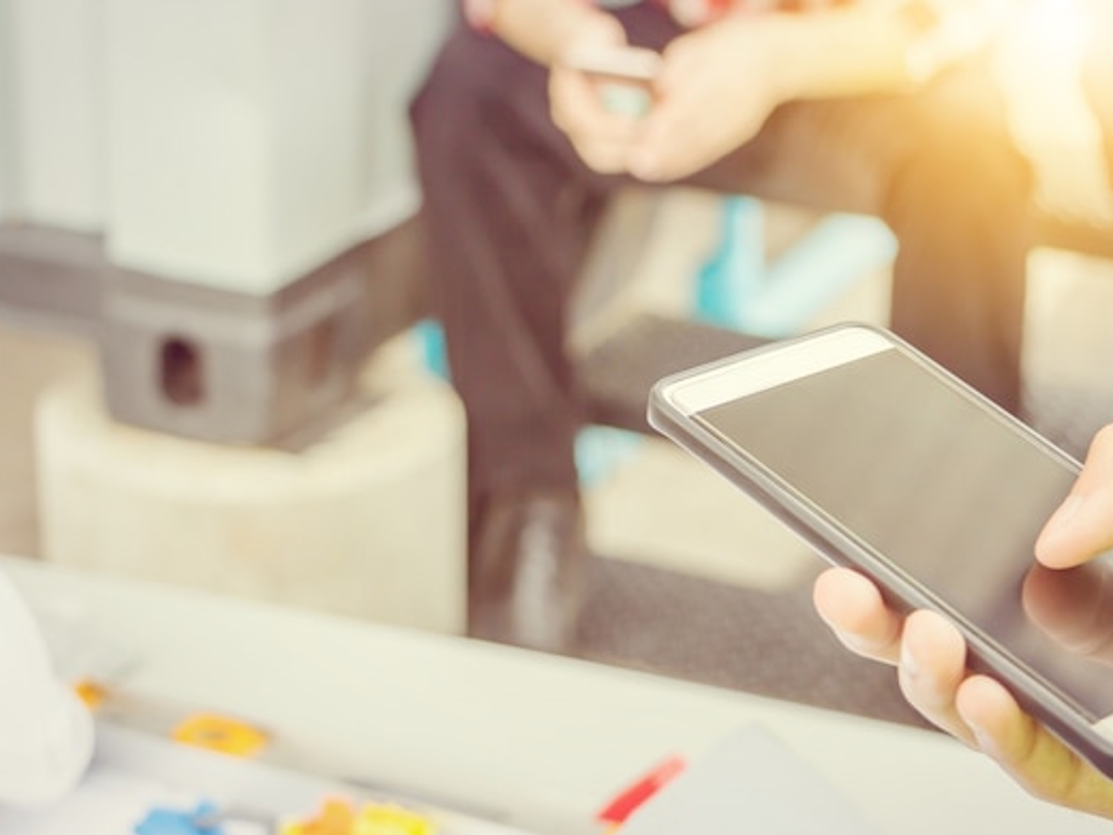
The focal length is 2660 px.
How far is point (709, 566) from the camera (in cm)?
208.1
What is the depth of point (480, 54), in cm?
182.3
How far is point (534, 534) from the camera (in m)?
2.00
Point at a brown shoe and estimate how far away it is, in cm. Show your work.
Pixel: (529, 570)
Endpoints: (519, 643), (540, 491)
Span in the image = √((540 − 519)² + (643 − 491)²) = 153 px
Real span ≈ 11.8 cm
Depth = focal length × real span / span in the image = 2660 × 11.8 / 153 = 205.2 cm
